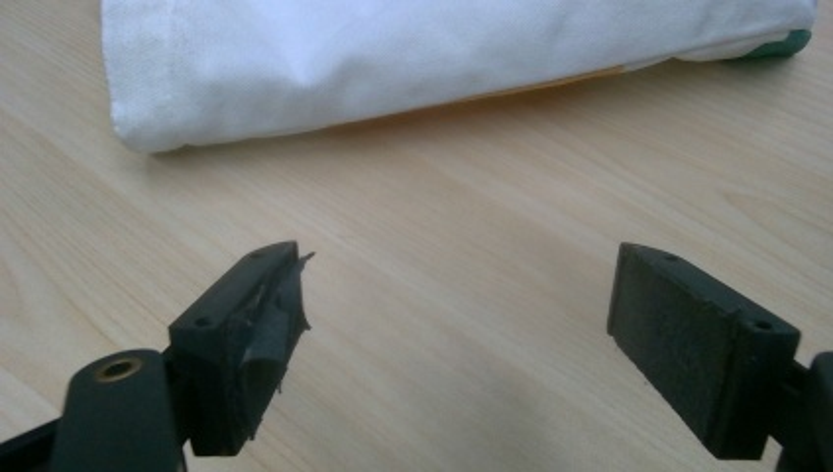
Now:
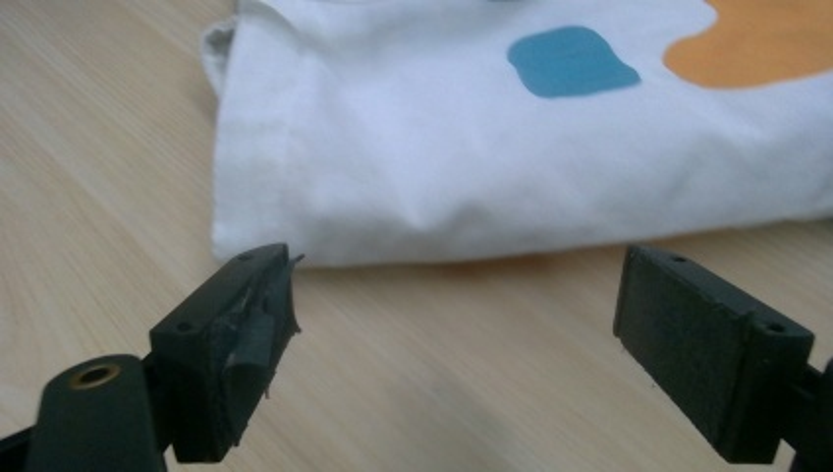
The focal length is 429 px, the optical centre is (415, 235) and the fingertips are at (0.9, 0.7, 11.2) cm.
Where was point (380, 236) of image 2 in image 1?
[270, 98]
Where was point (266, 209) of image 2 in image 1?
[157, 83]
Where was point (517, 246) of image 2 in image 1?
[407, 100]
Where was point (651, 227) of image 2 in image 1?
[538, 71]
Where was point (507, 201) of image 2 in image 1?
[389, 53]
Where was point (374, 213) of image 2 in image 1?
[260, 74]
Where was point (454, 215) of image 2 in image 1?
[339, 70]
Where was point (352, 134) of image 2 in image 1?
[236, 10]
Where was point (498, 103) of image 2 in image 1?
out of view
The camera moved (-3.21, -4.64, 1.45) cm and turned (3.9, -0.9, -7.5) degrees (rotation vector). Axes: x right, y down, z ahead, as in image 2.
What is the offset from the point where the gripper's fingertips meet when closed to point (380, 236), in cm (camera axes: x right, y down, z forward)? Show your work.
In image 1: (270, 98)
Lens distortion: small
With the camera's turn undone = (270, 98) rotated by (-3.9, 0.9, 7.5) degrees = (297, 113)
Parallax in y = 113 - 236 = -123 px
Pixels from centre = 113 - 235 = -122 px
Depth = (focal length * move down - pixels from centre * move ahead) / parallax = (429 * (-4.64) - (-122) * 1.45) / (-123) = (-1990.56 - (-176.9)) / (-123) = -1813.66 / (-123) = 14.7 cm
Right of the camera = (x - centre x) * depth / focal length = (380 - 415) * 14.7 / 429 = -1.2 cm
Down from the camera = (y - centre y) * depth / focal length = (236 - 235) * 14.7 / 429 = 0.0 cm
Offset = (right, down, depth) - fingertips = (-1.2, 0.0, 14.7) - (0.9, 0.7, 11.2) = (-2.1, -0.7, 3.5) cm
If I closed now, would that point be between the fingertips? no
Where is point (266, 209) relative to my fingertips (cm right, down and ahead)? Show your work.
In image 1: (157, 83)
Lens distortion: small
With the camera's turn undone = (157, 83) rotated by (-3.9, 0.9, 7.5) degrees = (191, 86)
Parallax in y = 86 - 209 = -123 px
Pixels from centre = 86 - 235 = -149 px
Depth = (focal length * move down - pixels from centre * move ahead) / parallax = (429 * (-4.64) - (-149) * 1.45) / (-123) = (-1990.56 - (-216.05)) / (-123) = -1774.51 / (-123) = 14.4 cm
Right of the camera = (x - centre x) * depth / focal length = (266 - 415) * 14.4 / 429 = -5.0 cm
Down from the camera = (y - centre y) * depth / focal length = (209 - 235) * 14.4 / 429 = -0.9 cm
Offset = (right, down, depth) - fingertips = (-5.0, -0.9, 14.4) - (0.9, 0.7, 11.2) = (-5.9, -1.6, 3.2) cm
If I closed now, would that point be between the fingertips? no
